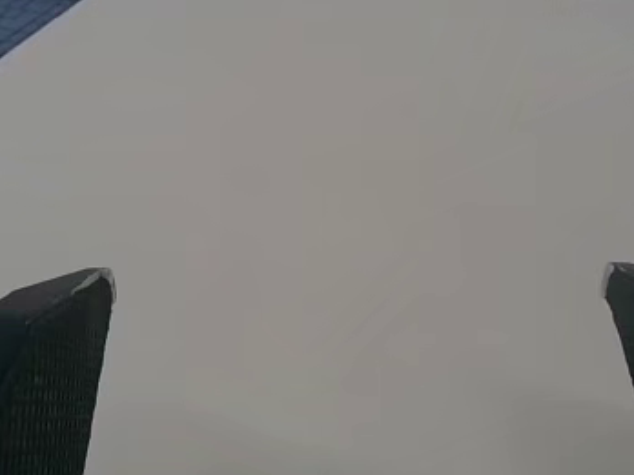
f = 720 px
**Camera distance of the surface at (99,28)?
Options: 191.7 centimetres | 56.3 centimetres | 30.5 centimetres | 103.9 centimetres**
30.5 centimetres

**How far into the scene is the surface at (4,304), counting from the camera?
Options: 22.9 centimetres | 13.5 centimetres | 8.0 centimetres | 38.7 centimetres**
8.0 centimetres

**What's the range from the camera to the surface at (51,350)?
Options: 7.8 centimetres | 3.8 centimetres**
7.8 centimetres

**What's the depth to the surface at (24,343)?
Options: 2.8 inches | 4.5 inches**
2.8 inches

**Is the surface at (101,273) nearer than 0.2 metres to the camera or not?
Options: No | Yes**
Yes

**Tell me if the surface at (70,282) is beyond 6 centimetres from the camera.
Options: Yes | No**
Yes

